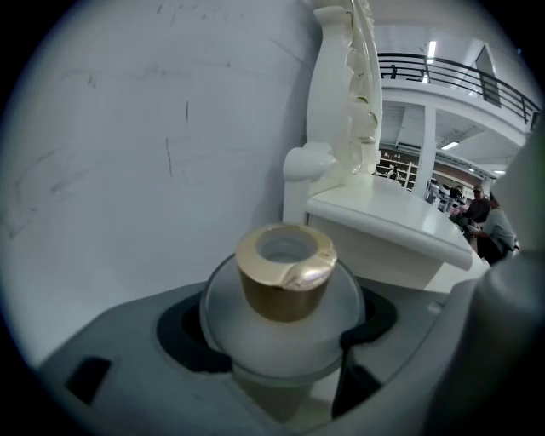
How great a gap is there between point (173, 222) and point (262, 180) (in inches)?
3.45

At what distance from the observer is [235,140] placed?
0.092 m

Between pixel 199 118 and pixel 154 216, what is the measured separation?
7.2 cm

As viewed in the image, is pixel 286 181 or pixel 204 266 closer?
pixel 204 266

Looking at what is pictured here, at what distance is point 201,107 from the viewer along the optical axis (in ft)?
0.212

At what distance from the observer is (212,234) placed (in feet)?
0.335

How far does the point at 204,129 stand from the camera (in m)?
0.073

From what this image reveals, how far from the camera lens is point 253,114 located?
94 mm

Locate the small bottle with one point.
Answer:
(284, 298)

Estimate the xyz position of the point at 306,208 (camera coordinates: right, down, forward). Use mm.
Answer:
(31, -9, 120)

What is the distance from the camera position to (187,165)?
0.074 meters

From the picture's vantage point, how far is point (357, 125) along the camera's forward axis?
0.399ft

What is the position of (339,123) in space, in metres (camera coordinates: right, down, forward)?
(0.066, -0.096, 0.104)

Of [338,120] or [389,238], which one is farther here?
[338,120]

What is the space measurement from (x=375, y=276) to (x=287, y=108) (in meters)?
0.195

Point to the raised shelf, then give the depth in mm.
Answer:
(383, 224), 79 mm

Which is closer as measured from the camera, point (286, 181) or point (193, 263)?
point (193, 263)

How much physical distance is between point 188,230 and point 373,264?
0.157 m

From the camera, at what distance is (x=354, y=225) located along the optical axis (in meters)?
0.094
